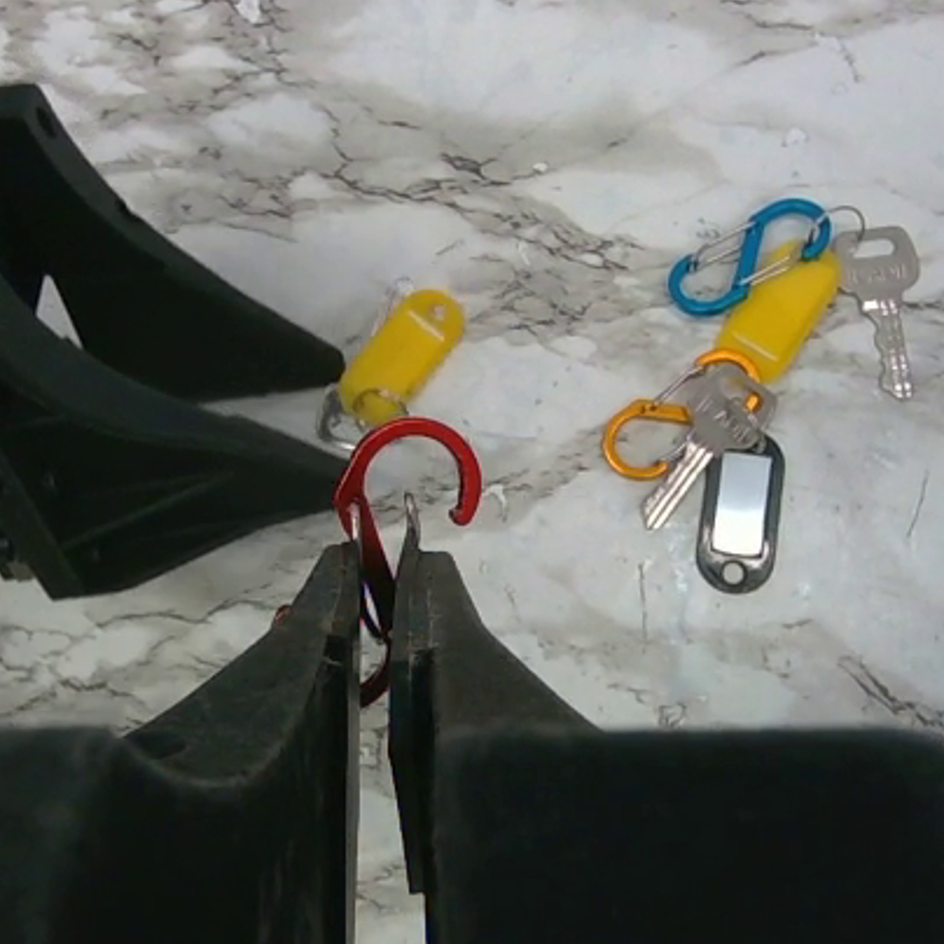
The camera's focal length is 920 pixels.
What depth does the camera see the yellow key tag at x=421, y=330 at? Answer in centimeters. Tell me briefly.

The yellow key tag at x=421, y=330 appears at a camera distance of 29.3 cm.

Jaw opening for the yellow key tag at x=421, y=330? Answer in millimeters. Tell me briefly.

The physical width of the yellow key tag at x=421, y=330 comes out to 22 mm.

